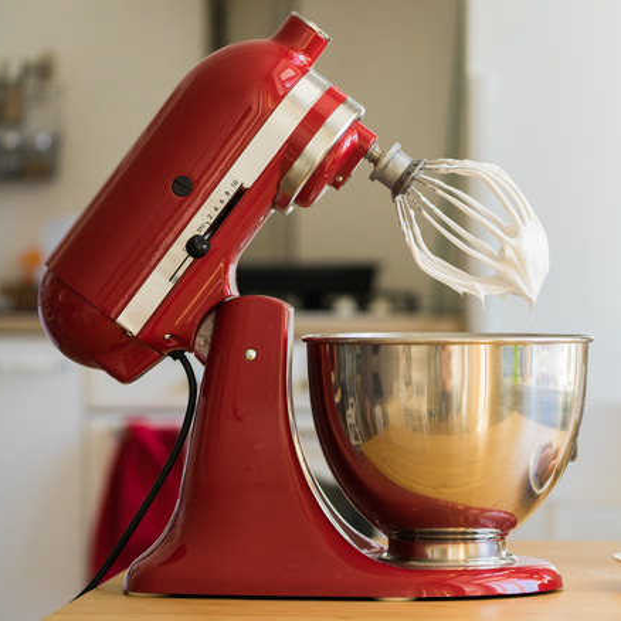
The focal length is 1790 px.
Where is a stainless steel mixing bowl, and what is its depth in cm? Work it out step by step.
Pixel: (448, 433)
Endpoints: (318, 433), (576, 435)
Size in the image = sqrt((576 - 318)^2 + (435 - 433)^2) = 258 px
True size: about 19.4 cm
Depth = focal length * true size / size in the image = 1790 * 19.4 / 258 = 134.6 cm
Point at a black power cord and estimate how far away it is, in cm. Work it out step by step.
Pixel: (159, 479)
Endpoints: (80, 596), (196, 375)
Size in the image = sqrt((196 - 80)^2 + (596 - 375)^2) = 250 px
True size: about 20.1 cm
Depth = focal length * true size / size in the image = 1790 * 20.1 / 250 = 143.9 cm
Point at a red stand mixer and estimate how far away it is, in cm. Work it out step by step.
Pixel: (244, 355)
Endpoints: (146, 129), (457, 593)
Size in the image = sqrt((457 - 146)^2 + (593 - 129)^2) = 559 px
True size: about 43.0 cm
Depth = focal length * true size / size in the image = 1790 * 43.0 / 559 = 137.7 cm
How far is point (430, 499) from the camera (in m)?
1.351
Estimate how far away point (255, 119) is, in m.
1.389
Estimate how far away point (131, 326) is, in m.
1.389
